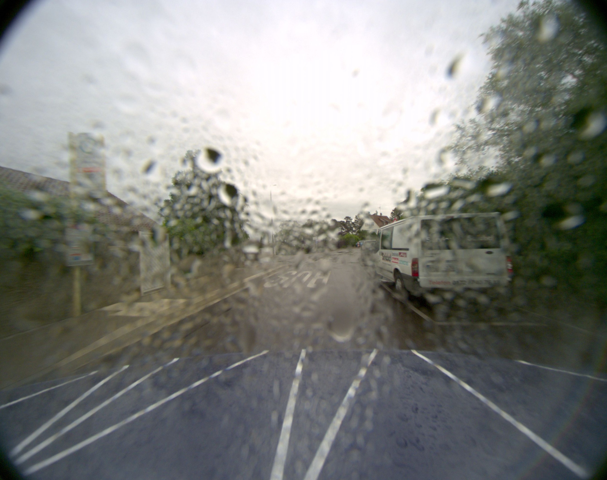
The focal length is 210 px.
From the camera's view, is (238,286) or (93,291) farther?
(238,286)

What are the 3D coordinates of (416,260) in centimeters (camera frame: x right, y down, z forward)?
(225, 37, 431)

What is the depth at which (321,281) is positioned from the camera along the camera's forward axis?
8.75 m

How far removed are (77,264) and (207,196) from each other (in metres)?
5.77

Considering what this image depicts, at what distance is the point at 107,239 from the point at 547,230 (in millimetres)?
10546

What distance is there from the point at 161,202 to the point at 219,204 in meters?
2.94

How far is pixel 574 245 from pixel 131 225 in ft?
65.4

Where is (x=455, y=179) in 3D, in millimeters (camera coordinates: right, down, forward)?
(8516, -3537, 12019)

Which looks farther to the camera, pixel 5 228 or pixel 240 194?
pixel 240 194

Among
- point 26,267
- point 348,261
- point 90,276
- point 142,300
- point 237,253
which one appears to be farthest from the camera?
point 348,261

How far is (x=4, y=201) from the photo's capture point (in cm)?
332

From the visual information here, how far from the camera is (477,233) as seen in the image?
5.09 metres

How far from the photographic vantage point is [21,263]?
11.7ft

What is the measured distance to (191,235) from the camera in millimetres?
8122

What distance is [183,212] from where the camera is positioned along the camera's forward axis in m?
9.12

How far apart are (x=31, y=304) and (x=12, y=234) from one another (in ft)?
4.06

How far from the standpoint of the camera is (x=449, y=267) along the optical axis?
4.20 m

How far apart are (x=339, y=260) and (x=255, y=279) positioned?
10444mm

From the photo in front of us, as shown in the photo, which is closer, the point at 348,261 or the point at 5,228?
the point at 5,228

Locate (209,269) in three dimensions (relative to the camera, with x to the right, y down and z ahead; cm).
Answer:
(-442, 127, 995)

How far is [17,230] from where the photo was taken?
11.2ft

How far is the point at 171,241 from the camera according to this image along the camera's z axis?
23.7 feet

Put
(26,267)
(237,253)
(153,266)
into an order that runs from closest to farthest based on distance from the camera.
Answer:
(26,267), (153,266), (237,253)
